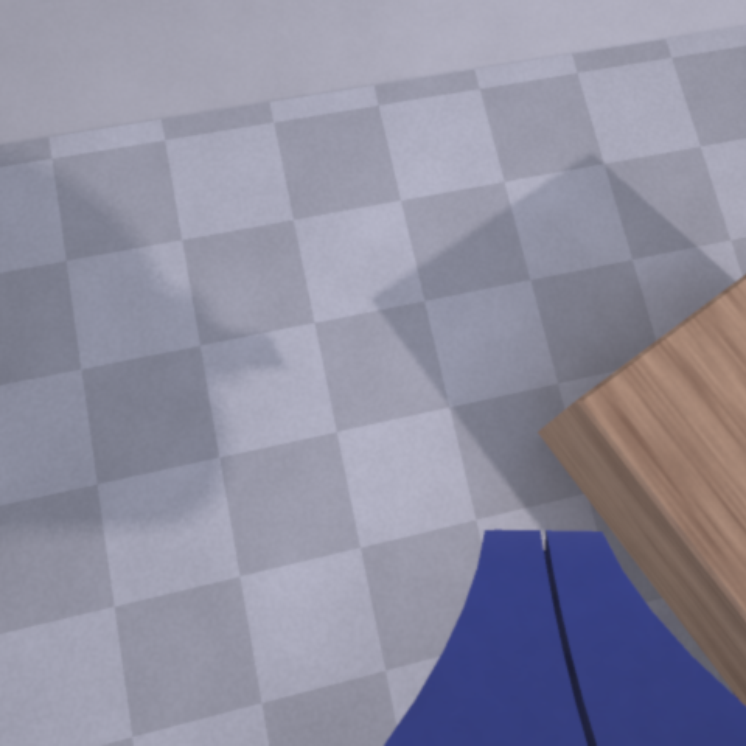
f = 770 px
Q1. my fingertips and pixel (563, 87), less than 5 centimetres apart?
A1. no

Q2. How far off is pixel (268, 316) from the hand's fingertips? Answer in cm. Write numbers in words.
A2. seven centimetres

